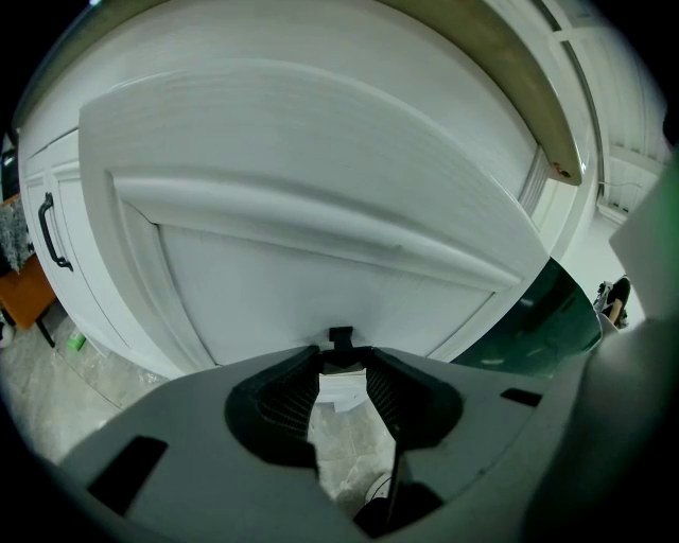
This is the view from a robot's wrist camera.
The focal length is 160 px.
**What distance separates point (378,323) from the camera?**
0.108 meters

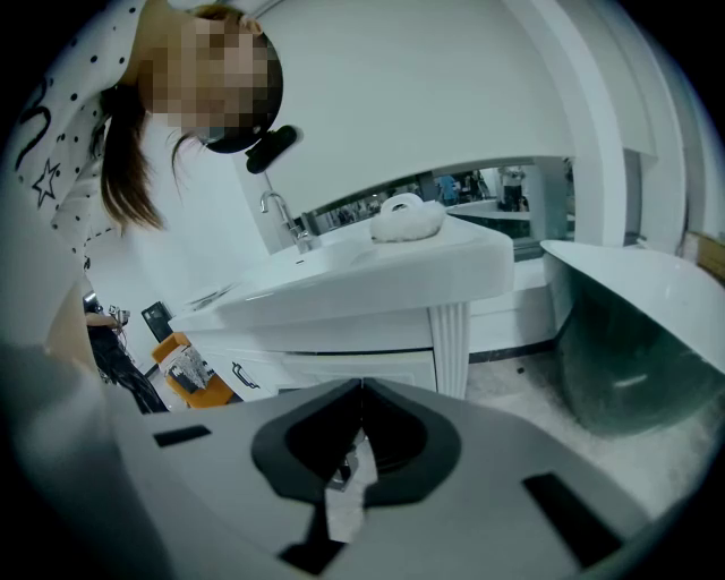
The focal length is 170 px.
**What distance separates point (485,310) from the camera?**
0.645 meters

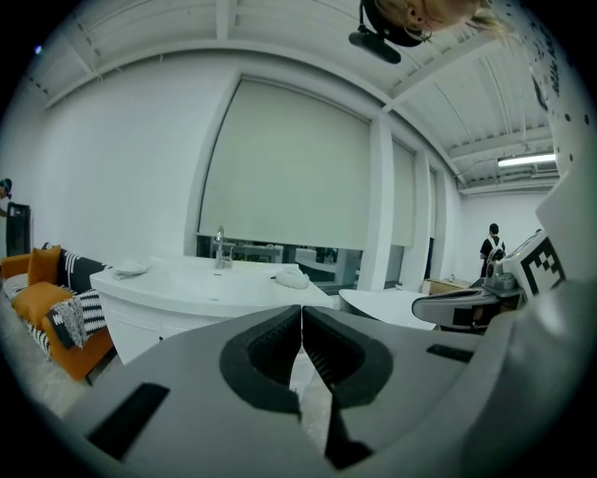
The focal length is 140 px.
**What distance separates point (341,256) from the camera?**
1.733 meters

